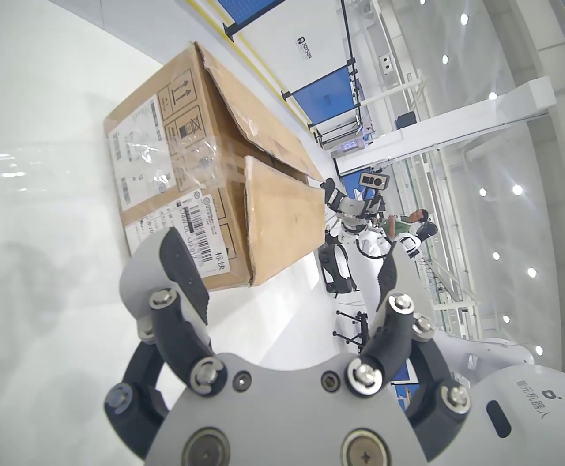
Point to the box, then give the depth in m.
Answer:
(211,145), 0.188 m

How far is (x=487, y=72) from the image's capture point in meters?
5.002

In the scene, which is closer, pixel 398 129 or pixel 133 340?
pixel 133 340

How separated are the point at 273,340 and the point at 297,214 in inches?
13.28

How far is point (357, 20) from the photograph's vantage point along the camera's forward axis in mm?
5973

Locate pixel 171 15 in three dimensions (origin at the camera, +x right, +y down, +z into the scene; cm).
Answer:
(-79.9, -149.2, 132.4)

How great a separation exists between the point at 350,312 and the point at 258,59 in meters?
3.922

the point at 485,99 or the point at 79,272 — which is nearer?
the point at 79,272

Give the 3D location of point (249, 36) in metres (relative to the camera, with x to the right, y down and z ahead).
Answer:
(-0.399, -2.017, 2.066)

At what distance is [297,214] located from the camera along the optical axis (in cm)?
31.7

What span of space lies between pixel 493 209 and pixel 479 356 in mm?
8770

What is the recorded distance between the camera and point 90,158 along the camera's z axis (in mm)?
235

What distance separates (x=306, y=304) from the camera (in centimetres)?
233.4

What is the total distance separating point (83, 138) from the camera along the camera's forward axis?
0.759 feet

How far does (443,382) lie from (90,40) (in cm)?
48.0

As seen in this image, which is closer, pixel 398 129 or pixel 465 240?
pixel 398 129

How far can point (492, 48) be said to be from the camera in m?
4.752

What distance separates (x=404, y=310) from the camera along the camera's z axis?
0.251ft
